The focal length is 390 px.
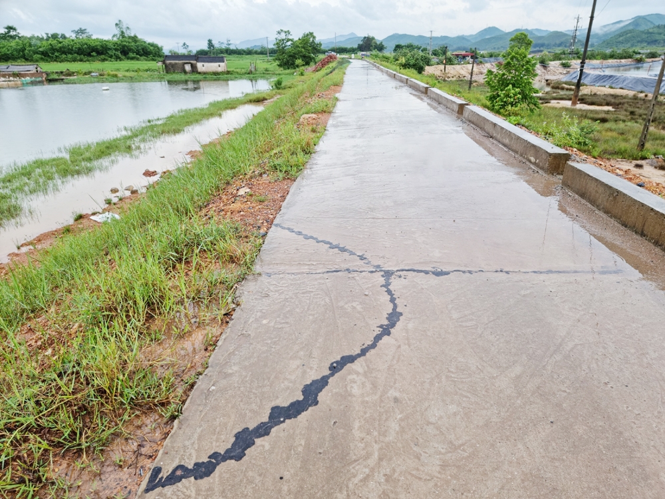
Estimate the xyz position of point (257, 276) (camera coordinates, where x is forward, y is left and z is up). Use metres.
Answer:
(3.09, 0.60, -0.21)

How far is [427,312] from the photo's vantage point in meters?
2.62

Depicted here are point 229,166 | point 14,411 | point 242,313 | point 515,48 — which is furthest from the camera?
point 515,48

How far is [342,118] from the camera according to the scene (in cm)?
993

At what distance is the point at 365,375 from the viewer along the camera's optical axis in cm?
212

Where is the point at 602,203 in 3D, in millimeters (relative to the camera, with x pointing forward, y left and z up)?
(4086, -2815, 482)

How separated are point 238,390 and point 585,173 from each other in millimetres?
4401

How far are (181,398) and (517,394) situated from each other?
1.73 meters

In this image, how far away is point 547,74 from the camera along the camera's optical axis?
186 ft

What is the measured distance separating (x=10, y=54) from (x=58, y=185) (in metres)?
86.7

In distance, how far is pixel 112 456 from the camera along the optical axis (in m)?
1.77

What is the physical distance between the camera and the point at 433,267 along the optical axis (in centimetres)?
314

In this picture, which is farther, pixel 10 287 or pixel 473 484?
pixel 10 287

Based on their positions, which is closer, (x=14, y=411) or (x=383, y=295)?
(x=14, y=411)

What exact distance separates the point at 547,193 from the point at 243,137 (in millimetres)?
6483

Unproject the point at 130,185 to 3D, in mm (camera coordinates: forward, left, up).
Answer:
(10352, 5355, 1679)

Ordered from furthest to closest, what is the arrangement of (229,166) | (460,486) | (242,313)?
1. (229,166)
2. (242,313)
3. (460,486)

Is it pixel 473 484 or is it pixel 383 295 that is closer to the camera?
pixel 473 484

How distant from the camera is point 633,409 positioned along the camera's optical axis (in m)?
1.90

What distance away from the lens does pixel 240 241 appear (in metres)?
3.68

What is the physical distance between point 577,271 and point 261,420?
8.63 feet

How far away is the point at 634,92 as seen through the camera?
29.0 meters

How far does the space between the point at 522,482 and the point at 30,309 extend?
4.00m
